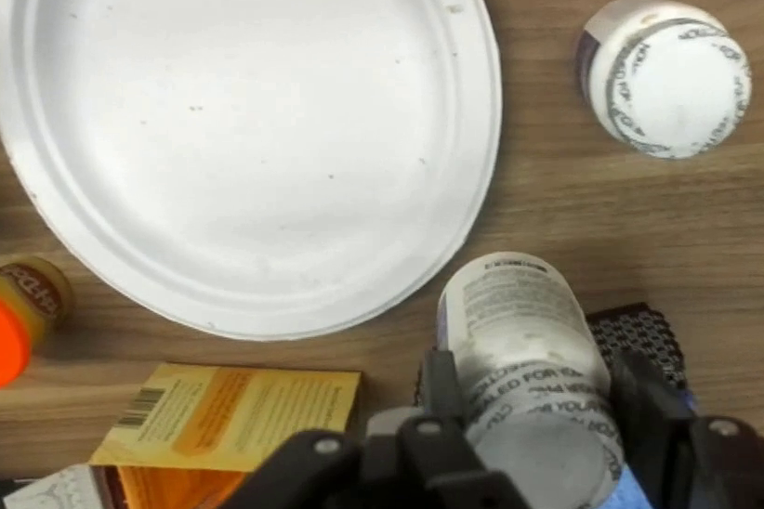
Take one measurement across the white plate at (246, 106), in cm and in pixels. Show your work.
Real size: about 21.6 cm
Edge pixels: (8, 151), (495, 151)
Apparent size = 495 - 8 = 487 px
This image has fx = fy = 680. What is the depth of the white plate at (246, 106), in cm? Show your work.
Depth = focal length * real size / apparent size = 680 * 21.6 / 487 = 30.2 cm
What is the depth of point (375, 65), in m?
0.288
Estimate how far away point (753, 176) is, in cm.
29.6
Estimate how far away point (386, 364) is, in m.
0.358
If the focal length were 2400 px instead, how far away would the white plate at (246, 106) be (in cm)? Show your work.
Depth = focal length * real size / apparent size = 2400 * 21.6 / 487 = 106.4 cm
